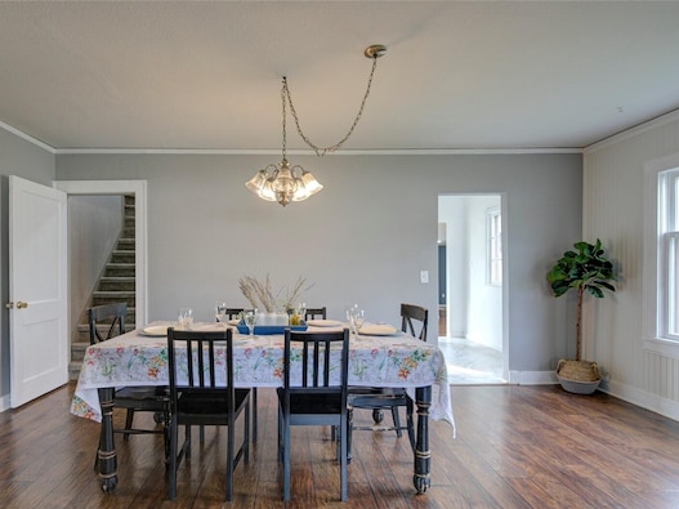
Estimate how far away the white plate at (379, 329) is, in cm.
279.9
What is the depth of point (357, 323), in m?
2.822
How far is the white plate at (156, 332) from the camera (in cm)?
267.0
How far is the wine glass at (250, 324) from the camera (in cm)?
273.2
